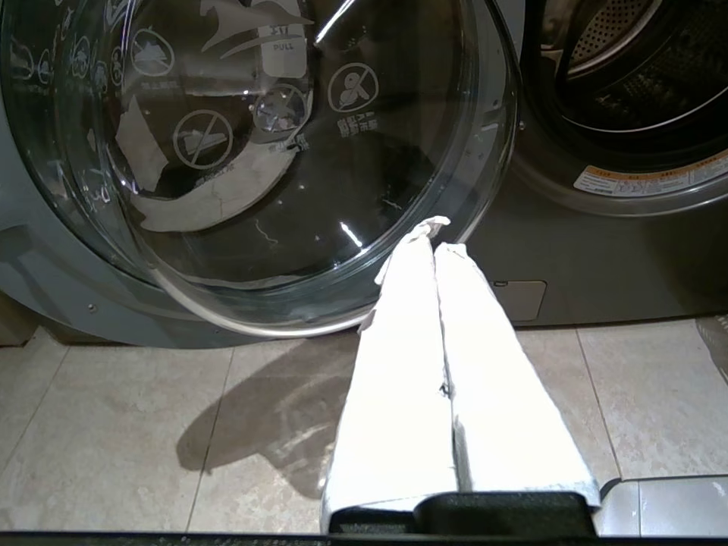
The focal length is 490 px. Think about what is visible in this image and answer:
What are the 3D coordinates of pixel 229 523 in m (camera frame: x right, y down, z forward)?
(-0.211, 0.394, 0.779)

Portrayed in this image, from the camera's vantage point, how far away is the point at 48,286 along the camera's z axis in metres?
0.430

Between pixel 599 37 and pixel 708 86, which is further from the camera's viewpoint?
pixel 599 37

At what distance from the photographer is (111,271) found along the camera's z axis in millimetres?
444

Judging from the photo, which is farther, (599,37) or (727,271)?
(599,37)

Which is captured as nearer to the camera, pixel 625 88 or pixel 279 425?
pixel 279 425

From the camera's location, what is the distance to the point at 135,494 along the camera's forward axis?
82.6 cm

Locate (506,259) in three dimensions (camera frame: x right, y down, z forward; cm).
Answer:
(24.4, -2.3, 84.1)

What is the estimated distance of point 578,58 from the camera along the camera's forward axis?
112.7cm

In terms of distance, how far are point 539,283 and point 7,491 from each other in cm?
98.1

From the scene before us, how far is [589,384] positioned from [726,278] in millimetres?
325

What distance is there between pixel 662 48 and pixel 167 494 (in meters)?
1.286

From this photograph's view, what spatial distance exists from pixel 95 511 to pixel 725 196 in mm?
1126

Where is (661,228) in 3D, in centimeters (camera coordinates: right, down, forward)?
(48.7, -7.3, 78.7)

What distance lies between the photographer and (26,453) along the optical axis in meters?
0.895

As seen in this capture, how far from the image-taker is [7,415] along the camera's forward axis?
95.0 centimetres

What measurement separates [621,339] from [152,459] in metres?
0.902

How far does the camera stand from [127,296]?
0.466m

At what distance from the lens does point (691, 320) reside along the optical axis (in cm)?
97.1

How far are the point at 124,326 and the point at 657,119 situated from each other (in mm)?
842

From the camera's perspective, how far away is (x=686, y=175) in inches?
29.44
